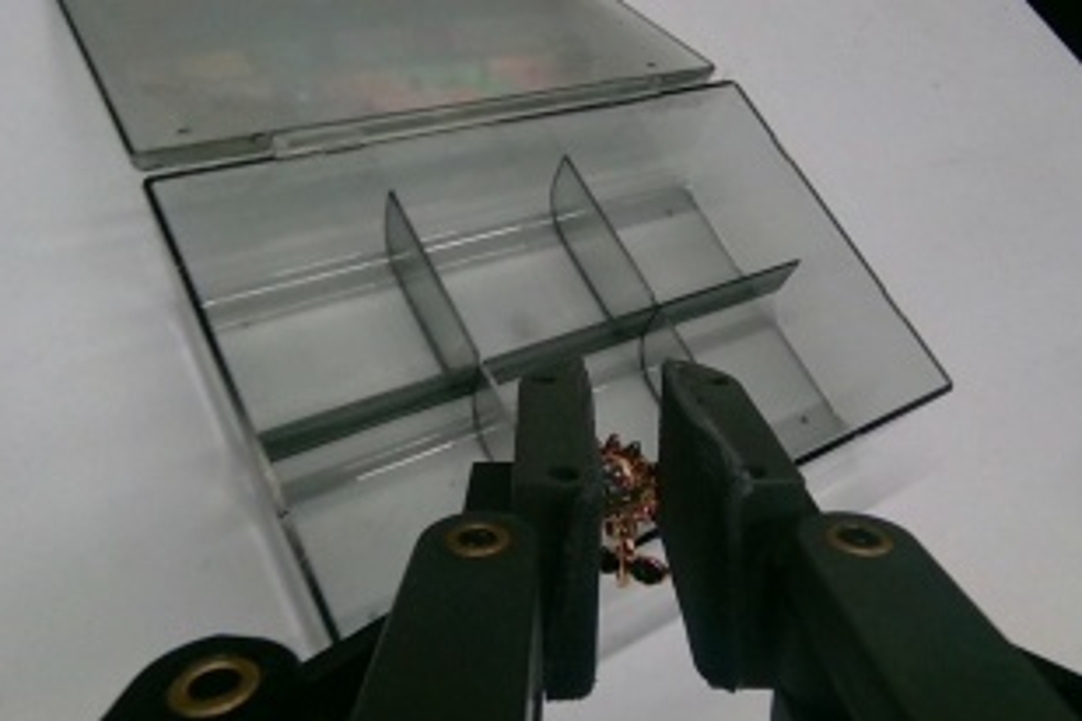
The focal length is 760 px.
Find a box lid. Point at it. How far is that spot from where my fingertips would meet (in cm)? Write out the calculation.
Where the fingertips would meet: at (635, 470), depth ≈ 11.4 cm
Box lid: at (239, 78), depth ≈ 21.5 cm
Forward = object depth - fingertip depth = 21.5 - 11.4 = 10.1 cm
Right of the fingertips ≈ -10.4 cm
Down from the fingertips ≈ -10.5 cm
Distance = sqrt(forward^2 + right^2 + down^2) = sqrt(10.1^2 + (-10.4)^2 + (-10.5)^2) = 17.9 cm
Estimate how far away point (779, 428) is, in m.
0.248
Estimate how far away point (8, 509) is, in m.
0.174
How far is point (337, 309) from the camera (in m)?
0.220
